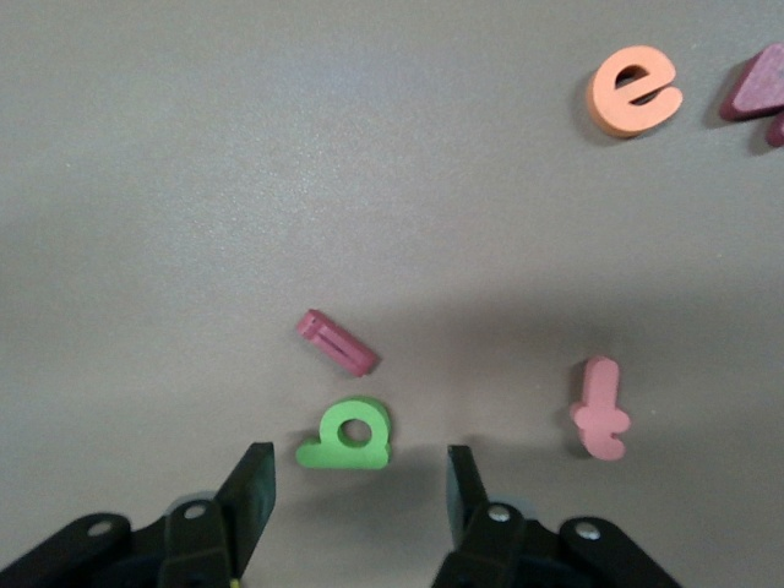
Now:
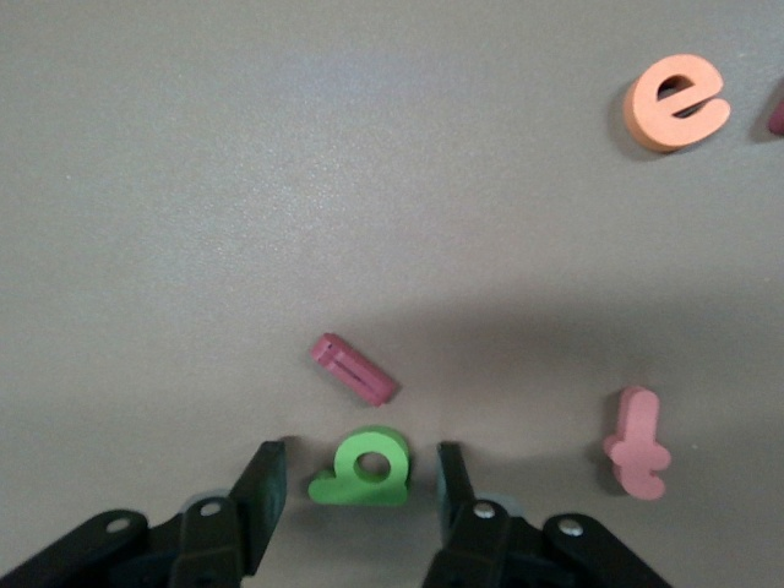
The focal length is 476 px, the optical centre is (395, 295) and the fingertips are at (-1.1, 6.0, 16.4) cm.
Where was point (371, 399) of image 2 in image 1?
[354, 371]
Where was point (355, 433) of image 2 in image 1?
[339, 402]
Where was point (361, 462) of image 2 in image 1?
[344, 428]
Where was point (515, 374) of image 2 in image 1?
[488, 347]
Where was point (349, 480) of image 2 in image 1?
[333, 446]
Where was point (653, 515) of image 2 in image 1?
[615, 475]
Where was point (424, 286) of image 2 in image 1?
[402, 265]
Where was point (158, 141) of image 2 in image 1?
[152, 131]
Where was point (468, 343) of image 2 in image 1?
[445, 320]
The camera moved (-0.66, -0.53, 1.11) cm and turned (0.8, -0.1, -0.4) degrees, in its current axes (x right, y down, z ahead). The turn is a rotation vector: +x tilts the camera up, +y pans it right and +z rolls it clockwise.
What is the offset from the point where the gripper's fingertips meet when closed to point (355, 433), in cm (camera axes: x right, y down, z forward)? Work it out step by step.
Same point in image 1: (339, 402)
Lens distortion: small
Corrected for the turn = (339, 402) rotated by (-0.8, 0.1, 0.4) degrees = (339, 409)
Parallax in y = 409 − 433 = -24 px
Pixels from centre = 409 − 295 = 114 px
Depth = (focal length × move down − pixels from centre × move ahead) / parallax = (476 × (-0.53) − 114 × 1.11) / (-24) = (-252.28 − 126.54) / (-24) = -378.82 / (-24) = 15.8 cm
Right of the camera = (x − centre x) × depth / focal length = (355 − 395) × 15.8 / 476 = -1.3 cm
Down from the camera = (y − centre y) × depth / focal length = (433 − 295) × 15.8 / 476 = 4.6 cm
Offset = (right, down, depth) − fingertips = (-1.3, 4.6, 15.8) − (-1.1, 6.0, 16.4) = (-0.2, -1.4, -0.6) cm
Between the fingers? maybe
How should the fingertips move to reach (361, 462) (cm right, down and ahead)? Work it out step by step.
Same point in image 1: (344, 428)
Lens distortion: small
Corrected for the turn = (344, 428) rotated by (-0.8, 0.1, 0.4) degrees = (344, 435)
Parallax in y = 435 − 462 = -27 px
Pixels from centre = 435 − 295 = 140 px
Depth = (focal length × move down − pixels from centre × move ahead) / parallax = (476 × (-0.53) − 140 × 1.11) / (-27) = (-252.28 − 155.4) / (-27) = -407.68 / (-27) = 15.1 cm
Right of the camera = (x − centre x) × depth / focal length = (361 − 395) × 15.1 / 476 = -1.1 cm
Down from the camera = (y − centre y) × depth / focal length = (462 − 295) × 15.1 / 476 = 5.3 cm
Offset = (right, down, depth) − fingertips = (-1.1, 5.3, 15.1) − (-1.1, 6.0, 16.4) = (0.0, -0.7, -1.3) cm
Between the fingers? yes
